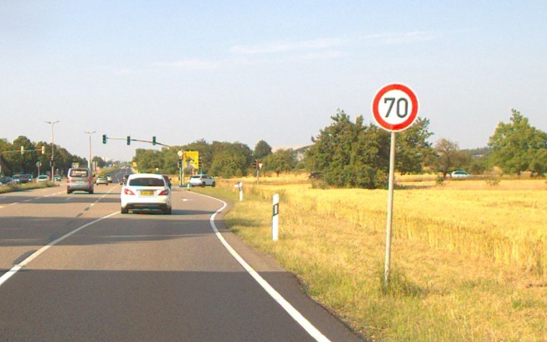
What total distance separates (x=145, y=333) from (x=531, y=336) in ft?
11.8

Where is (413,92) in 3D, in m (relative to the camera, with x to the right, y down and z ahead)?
(1.76, -0.95, 12.51)

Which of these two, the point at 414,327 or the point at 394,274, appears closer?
the point at 414,327

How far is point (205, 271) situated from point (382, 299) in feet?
13.3

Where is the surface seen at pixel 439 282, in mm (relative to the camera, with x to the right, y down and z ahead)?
(2339, 1510, 14053)

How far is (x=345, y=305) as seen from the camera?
11.7 meters

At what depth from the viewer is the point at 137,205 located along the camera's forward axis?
3377 cm

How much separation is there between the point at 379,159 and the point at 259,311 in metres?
60.4

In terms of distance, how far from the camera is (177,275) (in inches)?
567

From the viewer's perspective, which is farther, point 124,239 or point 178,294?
point 124,239

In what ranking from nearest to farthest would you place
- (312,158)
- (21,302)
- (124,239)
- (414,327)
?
(414,327)
(21,302)
(124,239)
(312,158)

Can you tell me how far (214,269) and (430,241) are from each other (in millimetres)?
9022

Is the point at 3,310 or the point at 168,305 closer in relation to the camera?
the point at 3,310

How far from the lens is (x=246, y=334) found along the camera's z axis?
9.22 metres

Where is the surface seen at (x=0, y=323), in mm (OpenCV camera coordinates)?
(-2747, 1472, 9503)

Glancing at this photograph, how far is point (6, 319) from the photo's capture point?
9.79 metres

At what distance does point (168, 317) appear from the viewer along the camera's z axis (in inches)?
403

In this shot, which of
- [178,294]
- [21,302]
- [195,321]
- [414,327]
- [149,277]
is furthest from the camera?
[149,277]

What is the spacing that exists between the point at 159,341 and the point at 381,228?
66.4ft

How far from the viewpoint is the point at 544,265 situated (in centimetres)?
1638

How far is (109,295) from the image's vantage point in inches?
466

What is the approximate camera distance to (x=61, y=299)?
449 inches

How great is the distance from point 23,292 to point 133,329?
10.1 feet
